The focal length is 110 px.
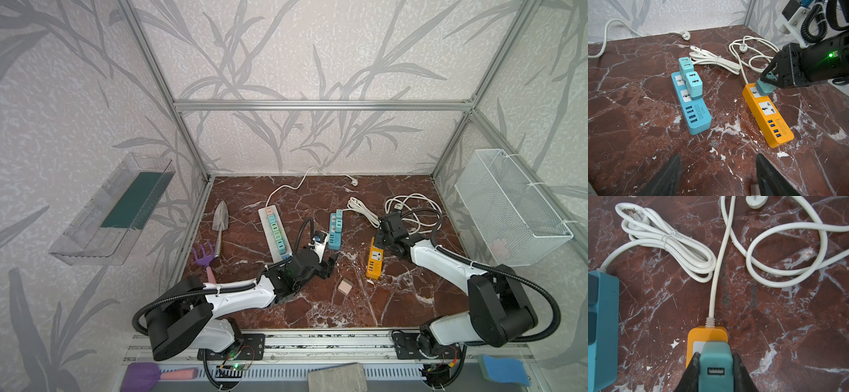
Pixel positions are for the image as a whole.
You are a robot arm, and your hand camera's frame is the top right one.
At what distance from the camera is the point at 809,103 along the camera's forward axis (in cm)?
35.4

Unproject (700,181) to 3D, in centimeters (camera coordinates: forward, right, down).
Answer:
(19.2, -3.1, 13.6)

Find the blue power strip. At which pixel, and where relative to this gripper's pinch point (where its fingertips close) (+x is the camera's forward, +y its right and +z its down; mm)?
(692, 108), offset (142, -55, -29)

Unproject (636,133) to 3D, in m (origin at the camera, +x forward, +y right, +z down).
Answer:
(0.219, -0.163, 0.067)

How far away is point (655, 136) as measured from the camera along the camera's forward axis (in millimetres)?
222

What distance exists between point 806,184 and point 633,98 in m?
0.41

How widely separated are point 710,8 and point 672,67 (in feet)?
1.26

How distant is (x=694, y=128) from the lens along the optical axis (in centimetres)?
21.5

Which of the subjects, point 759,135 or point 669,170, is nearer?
point 669,170

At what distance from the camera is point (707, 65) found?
382 mm

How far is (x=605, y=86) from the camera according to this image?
26.8cm

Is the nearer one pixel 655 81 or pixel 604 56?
pixel 655 81

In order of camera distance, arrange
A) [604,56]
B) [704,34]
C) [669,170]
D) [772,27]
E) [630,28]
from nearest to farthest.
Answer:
1. [669,170]
2. [604,56]
3. [630,28]
4. [704,34]
5. [772,27]

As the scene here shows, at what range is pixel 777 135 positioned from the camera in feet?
0.76

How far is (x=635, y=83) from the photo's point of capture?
0.944 feet

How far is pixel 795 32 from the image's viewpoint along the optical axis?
7.41 inches

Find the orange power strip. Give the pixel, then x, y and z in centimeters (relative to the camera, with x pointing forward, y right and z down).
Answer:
[767,110], at (26.8, 11.8, 2.8)

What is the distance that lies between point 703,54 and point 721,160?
290mm

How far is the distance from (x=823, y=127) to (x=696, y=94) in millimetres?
356
